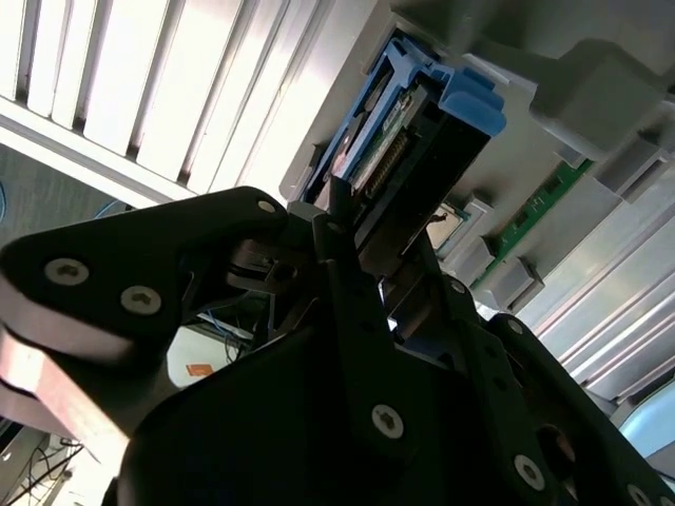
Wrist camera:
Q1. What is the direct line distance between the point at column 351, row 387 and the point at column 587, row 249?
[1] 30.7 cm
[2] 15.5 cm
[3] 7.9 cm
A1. 1

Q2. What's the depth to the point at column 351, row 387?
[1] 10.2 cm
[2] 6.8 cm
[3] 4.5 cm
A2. 2

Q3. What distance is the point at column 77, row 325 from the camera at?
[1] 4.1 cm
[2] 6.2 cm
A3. 2

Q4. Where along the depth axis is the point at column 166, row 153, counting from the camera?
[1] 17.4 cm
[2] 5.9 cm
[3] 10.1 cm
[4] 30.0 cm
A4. 4

